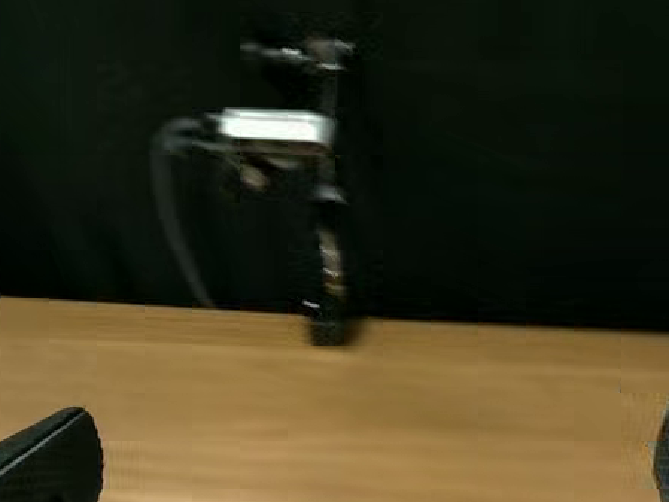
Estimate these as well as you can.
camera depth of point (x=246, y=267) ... 78.9 centimetres
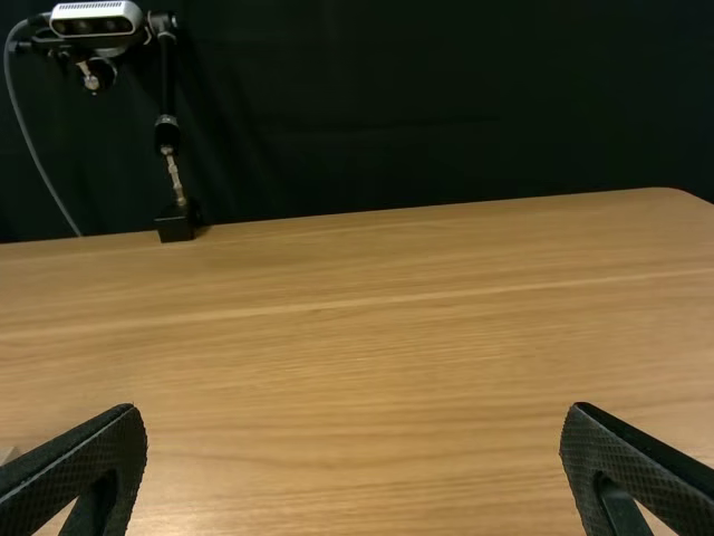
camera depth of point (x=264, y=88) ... 65.2 centimetres
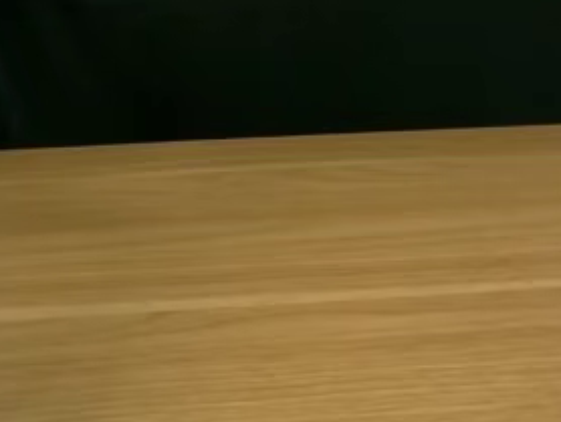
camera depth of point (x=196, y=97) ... 72.7 centimetres
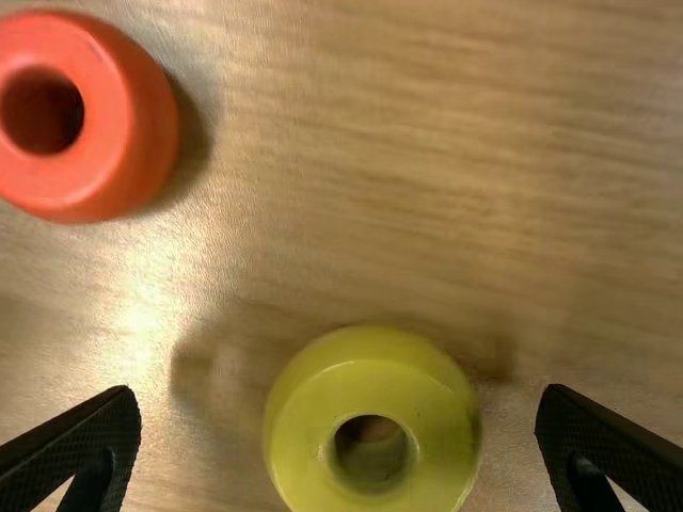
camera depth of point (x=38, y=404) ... 11.0 centimetres
